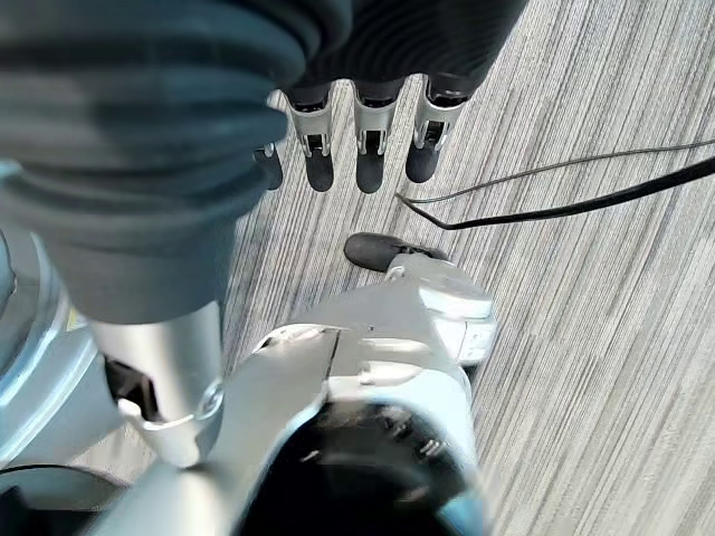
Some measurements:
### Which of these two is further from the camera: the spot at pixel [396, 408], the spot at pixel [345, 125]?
spot at pixel [345, 125]

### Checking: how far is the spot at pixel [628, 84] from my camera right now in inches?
22.4

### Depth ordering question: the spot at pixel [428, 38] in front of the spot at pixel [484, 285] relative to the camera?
Yes.

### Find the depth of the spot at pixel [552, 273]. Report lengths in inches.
24.1

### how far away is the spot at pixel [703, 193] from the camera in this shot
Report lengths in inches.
23.3

